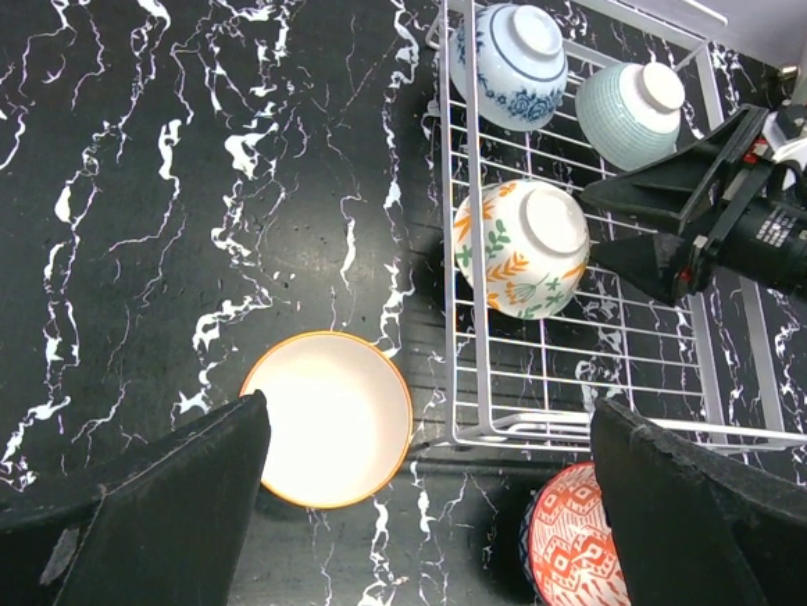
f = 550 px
[INFO] gripper tip distance to the dish rack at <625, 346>: 41.9cm.
[INFO] jaw tip to the cream bowl at <338, 399> distance: 23.8cm.
[INFO] left or right from the jaws to the red patterned bowl at <572, 555>: Right.
[INFO] the red patterned bowl at <572, 555> z-depth: 42.9cm.
